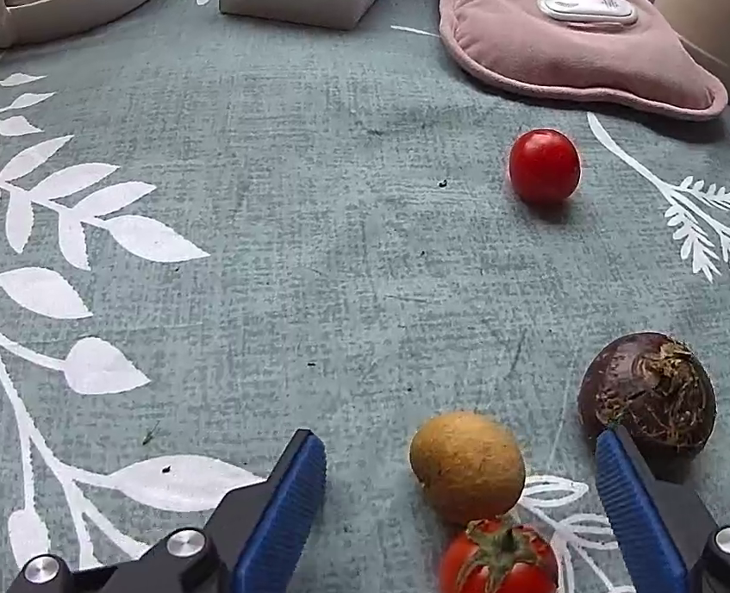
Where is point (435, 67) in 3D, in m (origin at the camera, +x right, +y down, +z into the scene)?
(0.033, -0.117, 0.253)

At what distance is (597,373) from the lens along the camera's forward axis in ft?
0.438

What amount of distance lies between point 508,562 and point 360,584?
0.038 meters

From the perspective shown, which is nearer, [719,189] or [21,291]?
[21,291]

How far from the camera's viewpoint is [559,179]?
0.187 meters

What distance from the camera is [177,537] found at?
0.257 feet

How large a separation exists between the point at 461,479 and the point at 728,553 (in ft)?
0.198

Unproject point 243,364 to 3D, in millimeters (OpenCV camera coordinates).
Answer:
(-35, 19, 147)

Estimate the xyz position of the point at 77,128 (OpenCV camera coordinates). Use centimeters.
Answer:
(-13.2, -7.4, 20.6)

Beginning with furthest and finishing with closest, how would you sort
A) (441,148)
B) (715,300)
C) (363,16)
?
1. (363,16)
2. (441,148)
3. (715,300)

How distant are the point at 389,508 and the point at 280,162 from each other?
0.134 meters

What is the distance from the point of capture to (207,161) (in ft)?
0.648

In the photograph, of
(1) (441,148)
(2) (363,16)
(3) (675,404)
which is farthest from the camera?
(2) (363,16)

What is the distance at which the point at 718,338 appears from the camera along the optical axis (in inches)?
6.32

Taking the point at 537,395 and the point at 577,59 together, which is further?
the point at 577,59

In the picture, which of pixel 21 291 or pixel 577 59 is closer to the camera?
pixel 21 291

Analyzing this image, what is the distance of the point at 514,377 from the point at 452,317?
1.06 inches

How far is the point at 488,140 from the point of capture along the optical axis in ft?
0.720

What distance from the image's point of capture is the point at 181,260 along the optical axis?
0.168 m

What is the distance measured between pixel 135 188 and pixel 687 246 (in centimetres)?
22.0

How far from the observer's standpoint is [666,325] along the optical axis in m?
0.162

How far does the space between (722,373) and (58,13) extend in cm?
40.5

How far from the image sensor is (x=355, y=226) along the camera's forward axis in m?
0.182
